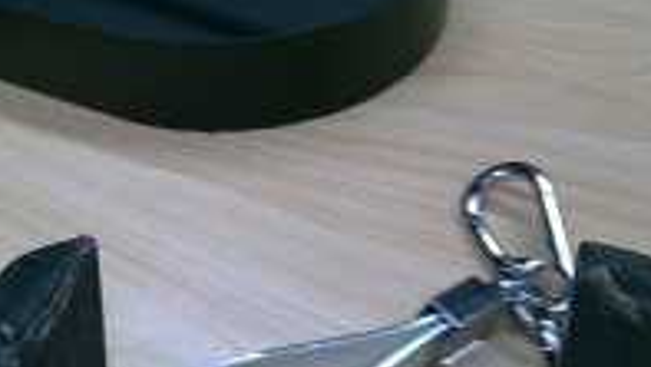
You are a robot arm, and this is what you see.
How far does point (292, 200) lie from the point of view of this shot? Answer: It's roughly 0.19m from the lens.
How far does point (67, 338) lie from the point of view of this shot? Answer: It's roughly 0.08m from the lens.
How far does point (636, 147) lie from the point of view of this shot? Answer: It's roughly 0.21m from the lens.
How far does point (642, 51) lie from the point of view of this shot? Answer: It's roughly 0.25m from the lens.
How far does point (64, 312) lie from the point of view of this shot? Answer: It's roughly 0.08m from the lens.
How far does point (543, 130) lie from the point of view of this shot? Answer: It's roughly 0.22m from the lens.
